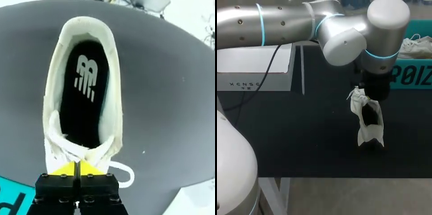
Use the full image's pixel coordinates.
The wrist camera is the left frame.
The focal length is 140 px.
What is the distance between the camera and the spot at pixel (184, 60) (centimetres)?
The camera is 23.7 cm from the spot at pixel (184, 60).
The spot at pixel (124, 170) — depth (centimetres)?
About 25.4 cm from the camera.
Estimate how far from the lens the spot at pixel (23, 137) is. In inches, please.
8.2 in, roughly.
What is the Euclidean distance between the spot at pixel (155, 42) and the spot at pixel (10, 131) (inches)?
I'd say 12.7 in.
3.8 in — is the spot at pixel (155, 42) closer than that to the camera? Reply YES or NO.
NO
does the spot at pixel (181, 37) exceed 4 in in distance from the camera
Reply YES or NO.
YES
